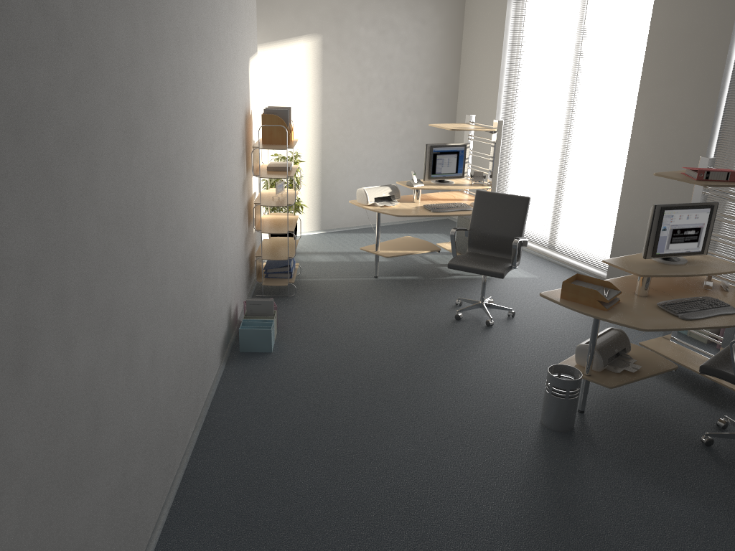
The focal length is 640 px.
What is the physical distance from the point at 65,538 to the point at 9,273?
0.94 metres

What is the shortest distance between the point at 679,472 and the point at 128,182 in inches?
130

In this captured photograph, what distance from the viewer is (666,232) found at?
14.0ft

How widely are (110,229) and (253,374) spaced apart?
233 centimetres

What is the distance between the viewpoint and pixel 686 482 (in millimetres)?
3555

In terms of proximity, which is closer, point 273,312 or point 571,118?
point 273,312

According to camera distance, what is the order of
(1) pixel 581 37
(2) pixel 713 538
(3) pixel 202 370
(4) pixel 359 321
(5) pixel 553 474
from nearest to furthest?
1. (2) pixel 713 538
2. (5) pixel 553 474
3. (3) pixel 202 370
4. (4) pixel 359 321
5. (1) pixel 581 37

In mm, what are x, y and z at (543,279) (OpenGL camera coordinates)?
(1834, -41, -6626)

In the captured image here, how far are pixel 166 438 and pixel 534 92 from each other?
5.87 metres

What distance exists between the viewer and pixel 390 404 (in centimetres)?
422

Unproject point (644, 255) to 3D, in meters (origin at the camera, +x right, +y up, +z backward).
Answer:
(1.88, 0.13, -4.32)

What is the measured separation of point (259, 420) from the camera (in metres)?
3.99

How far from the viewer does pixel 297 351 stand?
4905 millimetres

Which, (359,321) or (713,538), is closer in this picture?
(713,538)

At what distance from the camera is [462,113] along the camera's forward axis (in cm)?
829

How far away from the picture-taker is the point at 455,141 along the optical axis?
8501 millimetres

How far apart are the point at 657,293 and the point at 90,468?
3.61 m

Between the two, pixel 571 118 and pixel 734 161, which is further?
pixel 571 118

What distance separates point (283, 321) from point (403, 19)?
13.9ft

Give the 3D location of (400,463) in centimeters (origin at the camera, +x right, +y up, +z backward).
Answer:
(19, -107, -363)

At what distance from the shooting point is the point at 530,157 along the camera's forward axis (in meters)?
7.39

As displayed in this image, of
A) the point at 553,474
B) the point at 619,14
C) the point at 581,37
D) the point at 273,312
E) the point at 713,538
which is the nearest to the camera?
the point at 713,538

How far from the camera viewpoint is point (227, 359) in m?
4.73
